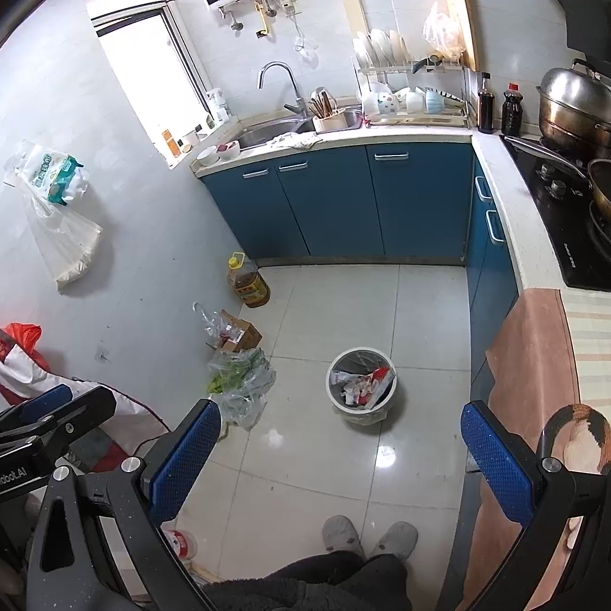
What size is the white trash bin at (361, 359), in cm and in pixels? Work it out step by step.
Real span ≈ 27.6 cm
Edges: (353, 423), (368, 347)
Span in pixels = √((368 − 353)² + (423 − 347)²) = 77 px
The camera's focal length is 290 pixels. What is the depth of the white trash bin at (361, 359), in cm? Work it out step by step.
Distance from the camera = focal length × real span / span in pixels = 290 × 27.6 / 77 = 103.9 cm
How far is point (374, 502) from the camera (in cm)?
97.0
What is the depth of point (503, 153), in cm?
72.1
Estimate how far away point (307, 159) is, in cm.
106.6
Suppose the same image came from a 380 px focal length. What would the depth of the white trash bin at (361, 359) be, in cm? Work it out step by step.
Distance from the camera = focal length × real span / span in pixels = 380 × 27.6 / 77 = 136.2 cm
